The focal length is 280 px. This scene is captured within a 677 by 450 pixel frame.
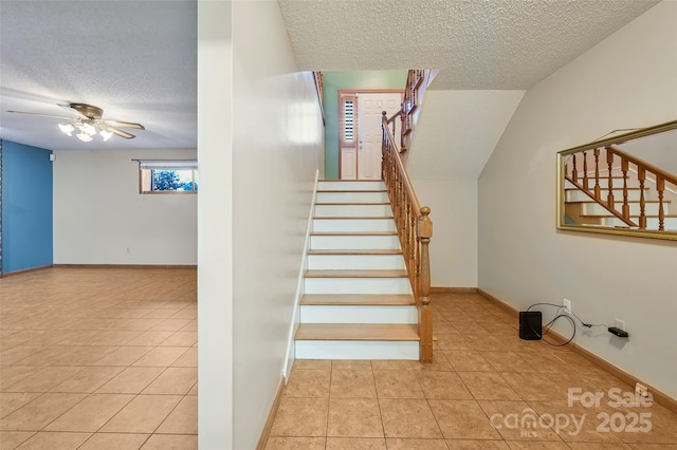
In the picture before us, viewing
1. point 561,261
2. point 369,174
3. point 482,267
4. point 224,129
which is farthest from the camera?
point 369,174

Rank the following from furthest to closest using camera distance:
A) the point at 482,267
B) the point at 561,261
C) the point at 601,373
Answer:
the point at 482,267, the point at 561,261, the point at 601,373

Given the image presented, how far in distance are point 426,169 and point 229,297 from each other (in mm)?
3569

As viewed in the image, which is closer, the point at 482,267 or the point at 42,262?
the point at 482,267

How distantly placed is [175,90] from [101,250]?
4.69 metres

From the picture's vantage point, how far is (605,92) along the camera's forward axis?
6.79ft

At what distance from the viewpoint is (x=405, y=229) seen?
286 cm

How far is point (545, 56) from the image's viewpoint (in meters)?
2.33

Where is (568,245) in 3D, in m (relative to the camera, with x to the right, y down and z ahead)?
(1.98, 0.18, 2.43)

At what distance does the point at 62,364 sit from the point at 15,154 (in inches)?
217

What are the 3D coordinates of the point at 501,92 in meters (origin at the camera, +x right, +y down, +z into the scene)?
(1.73, -1.41, 2.99)

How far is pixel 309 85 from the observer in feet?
10.8

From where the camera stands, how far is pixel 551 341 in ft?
8.33

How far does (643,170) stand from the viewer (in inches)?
71.3

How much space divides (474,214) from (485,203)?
29cm

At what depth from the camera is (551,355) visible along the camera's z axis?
230 centimetres

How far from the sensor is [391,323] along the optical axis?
244cm

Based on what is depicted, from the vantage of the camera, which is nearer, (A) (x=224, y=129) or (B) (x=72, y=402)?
(A) (x=224, y=129)

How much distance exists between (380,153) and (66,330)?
5.23 metres

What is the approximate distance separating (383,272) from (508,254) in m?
1.65

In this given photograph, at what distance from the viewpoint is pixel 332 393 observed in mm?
1810

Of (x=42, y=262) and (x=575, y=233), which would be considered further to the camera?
(x=42, y=262)

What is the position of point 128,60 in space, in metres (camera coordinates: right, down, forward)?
(-1.89, -1.48, 2.54)
